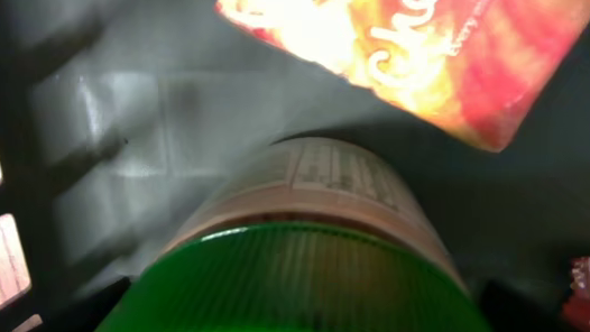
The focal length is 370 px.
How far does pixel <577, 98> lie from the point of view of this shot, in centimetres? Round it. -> About 10 centimeters
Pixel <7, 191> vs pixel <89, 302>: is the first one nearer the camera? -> No
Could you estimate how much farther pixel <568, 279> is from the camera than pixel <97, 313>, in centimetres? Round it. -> About 4 centimeters
